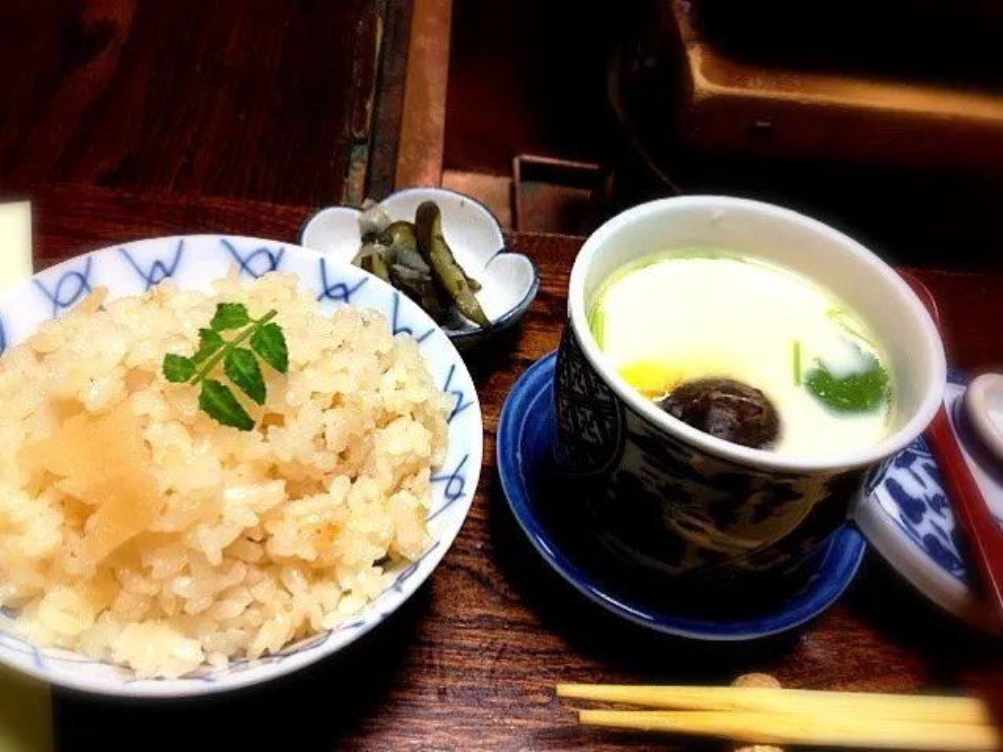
Query: What's the distance to the blue saucer from the camera position?
A: 34.1 cm B: 9.9 cm C: 14.9 cm D: 22.6 cm
Result: A: 34.1 cm
Query: Kindly provide the distance between the spot at (403, 564) and the wooden chopstick at (789, 700).
A: 9.3 cm B: 6.2 cm
Result: A: 9.3 cm
Query: Which has more distance from the camera: the white ceramic dish at (464, 244) or the blue and white teacup?
A: the white ceramic dish B: the blue and white teacup
Result: A: the white ceramic dish
Query: Report the depth value at the green herb garnish at (231, 362).
A: 60.7 cm B: 214.1 cm C: 114.0 cm D: 32.3 cm
Result: D: 32.3 cm
Query: How much distance lies between the white ceramic dish at (464, 244) and the blue and white teacup at (694, 468), point to point?
A: 13.0 cm B: 20.2 cm
Result: B: 20.2 cm
Query: How much depth separates the wooden chopstick at (789, 700) from the spot at (807, 7)?
A: 21.8 cm B: 45.1 cm
Result: A: 21.8 cm
